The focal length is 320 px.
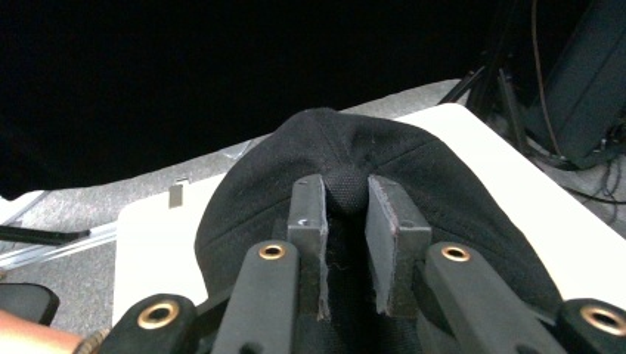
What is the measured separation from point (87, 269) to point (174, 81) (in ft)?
2.446

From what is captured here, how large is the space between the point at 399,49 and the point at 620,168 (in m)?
1.001

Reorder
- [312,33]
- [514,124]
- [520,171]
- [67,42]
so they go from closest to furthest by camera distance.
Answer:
[520,171] < [67,42] < [312,33] < [514,124]

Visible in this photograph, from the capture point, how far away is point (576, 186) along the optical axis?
1229 millimetres

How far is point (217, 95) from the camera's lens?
1.077 metres

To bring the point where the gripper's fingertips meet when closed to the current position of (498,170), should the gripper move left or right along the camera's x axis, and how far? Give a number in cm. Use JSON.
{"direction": "right", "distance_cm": 26.6}

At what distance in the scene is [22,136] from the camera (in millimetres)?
1001

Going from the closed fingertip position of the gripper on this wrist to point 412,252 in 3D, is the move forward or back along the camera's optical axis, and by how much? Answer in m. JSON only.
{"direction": "back", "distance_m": 0.034}

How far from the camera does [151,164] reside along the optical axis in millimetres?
1201

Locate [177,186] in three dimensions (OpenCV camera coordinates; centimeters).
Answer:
(-21.3, 1.6, 50.6)

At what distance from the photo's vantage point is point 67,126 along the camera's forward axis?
3.314ft

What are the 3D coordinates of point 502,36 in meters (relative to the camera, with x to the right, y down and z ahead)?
(0.698, -0.516, 1.168)

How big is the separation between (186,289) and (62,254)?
3.705 feet

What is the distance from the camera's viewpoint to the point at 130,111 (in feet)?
3.369

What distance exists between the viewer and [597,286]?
35.3 cm

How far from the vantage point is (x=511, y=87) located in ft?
4.205

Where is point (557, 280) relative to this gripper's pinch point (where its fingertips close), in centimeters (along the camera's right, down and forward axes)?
(26.9, 11.2, 24.9)

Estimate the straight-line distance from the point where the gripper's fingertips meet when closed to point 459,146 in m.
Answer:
0.462

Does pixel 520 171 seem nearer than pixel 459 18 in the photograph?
Yes

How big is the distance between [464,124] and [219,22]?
0.736m

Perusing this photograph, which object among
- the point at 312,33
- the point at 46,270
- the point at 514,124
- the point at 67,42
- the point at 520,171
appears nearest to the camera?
the point at 520,171

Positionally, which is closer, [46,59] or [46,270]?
[46,59]

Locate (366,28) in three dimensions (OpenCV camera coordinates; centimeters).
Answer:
(18.4, -50.2, 108.5)

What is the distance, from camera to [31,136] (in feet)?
3.305

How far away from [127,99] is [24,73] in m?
0.248

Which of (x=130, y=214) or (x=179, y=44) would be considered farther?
(x=179, y=44)

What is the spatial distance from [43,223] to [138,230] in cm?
118.9
